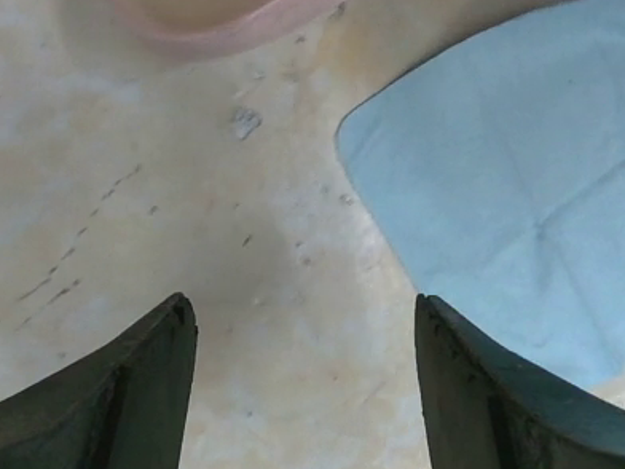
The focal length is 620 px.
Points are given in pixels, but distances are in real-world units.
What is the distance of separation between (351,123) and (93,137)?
7.5cm

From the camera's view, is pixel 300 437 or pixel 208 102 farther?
pixel 300 437

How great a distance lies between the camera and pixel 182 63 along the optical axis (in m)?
0.172

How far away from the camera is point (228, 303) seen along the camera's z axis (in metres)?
0.186

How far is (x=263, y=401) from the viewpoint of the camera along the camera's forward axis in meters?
0.194

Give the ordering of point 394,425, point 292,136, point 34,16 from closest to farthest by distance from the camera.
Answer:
point 34,16 < point 292,136 < point 394,425

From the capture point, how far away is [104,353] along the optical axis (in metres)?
0.107

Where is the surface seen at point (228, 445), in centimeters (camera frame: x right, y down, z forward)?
(-2.6, 6.6, 19.3)

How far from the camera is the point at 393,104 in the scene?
0.630 feet

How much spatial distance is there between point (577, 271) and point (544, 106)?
0.060 meters

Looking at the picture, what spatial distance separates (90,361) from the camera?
4.02 inches

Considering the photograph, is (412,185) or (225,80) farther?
(412,185)

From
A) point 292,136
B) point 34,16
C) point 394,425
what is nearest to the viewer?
point 34,16

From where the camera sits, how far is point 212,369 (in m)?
0.188

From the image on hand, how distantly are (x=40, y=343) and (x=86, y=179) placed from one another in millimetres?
48

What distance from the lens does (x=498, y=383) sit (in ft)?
0.300

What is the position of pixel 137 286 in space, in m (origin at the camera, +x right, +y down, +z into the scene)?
(-0.050, 0.015, 0.177)

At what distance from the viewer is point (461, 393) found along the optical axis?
0.104 m

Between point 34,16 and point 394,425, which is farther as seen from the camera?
point 394,425

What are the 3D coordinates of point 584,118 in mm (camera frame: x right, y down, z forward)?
(93, -40, 214)

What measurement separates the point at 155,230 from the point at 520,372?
11.3cm

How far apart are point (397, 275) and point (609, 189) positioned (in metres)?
0.085

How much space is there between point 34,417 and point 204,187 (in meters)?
0.107
